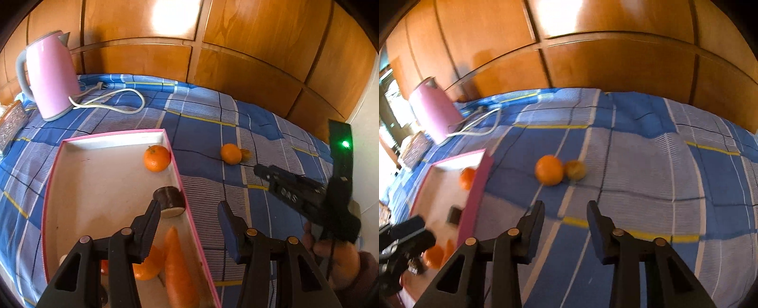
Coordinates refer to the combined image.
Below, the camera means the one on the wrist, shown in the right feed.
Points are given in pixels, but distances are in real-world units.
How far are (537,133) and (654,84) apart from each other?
0.30m

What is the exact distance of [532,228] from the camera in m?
0.08

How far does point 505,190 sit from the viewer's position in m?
0.19

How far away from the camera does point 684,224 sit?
112 millimetres

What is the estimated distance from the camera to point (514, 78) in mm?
361

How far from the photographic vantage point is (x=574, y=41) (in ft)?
0.81

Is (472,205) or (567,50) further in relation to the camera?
(567,50)

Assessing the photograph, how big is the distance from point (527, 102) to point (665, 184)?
1.284 ft

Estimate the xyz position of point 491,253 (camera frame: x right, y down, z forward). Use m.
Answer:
(-0.040, 0.048, 0.061)

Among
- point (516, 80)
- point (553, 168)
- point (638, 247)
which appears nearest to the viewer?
point (638, 247)

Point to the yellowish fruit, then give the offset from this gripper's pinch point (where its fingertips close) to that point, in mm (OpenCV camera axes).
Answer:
(574, 170), offset (11, -31, 43)

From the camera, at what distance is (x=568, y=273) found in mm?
113

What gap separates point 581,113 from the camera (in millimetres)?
258

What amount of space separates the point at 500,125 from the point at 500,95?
0.17 metres

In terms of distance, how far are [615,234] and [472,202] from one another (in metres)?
0.18

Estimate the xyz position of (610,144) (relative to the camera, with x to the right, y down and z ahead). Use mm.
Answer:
(69, -30, 210)

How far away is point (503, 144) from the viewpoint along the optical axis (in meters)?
0.27

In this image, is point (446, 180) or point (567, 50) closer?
point (446, 180)
